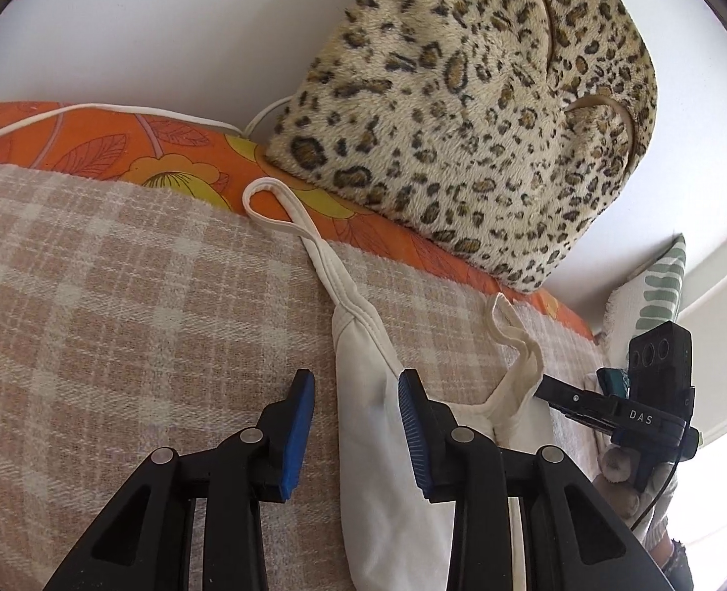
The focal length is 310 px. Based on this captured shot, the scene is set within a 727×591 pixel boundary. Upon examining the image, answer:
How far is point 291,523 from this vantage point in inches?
3.52

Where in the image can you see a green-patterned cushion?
[655, 287]

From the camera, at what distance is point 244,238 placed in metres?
0.15

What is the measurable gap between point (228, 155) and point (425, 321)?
0.568 ft

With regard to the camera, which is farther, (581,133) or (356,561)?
(581,133)

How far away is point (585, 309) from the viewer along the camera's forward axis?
0.71 metres

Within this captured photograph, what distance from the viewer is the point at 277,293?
0.14m

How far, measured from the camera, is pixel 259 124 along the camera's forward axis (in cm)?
19.9

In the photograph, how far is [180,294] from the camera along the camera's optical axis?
0.11 metres

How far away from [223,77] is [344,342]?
229 mm

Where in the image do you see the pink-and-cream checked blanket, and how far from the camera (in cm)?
[116, 292], 9.4 cm

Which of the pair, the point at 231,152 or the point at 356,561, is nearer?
the point at 356,561

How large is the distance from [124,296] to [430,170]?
0.21 meters

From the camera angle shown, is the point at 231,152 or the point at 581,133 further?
the point at 581,133

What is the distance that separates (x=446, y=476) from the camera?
0.202 feet

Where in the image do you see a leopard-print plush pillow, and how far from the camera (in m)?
[462, 109], 0.189 m

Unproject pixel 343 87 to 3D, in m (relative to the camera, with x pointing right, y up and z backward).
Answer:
(-0.012, 0.135, -0.165)

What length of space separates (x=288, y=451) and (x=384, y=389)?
5.7 centimetres

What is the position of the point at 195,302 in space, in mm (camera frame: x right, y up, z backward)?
(-71, -3, -115)

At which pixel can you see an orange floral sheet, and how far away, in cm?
(130, 144), 13.0 cm

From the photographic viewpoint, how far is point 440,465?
0.212ft
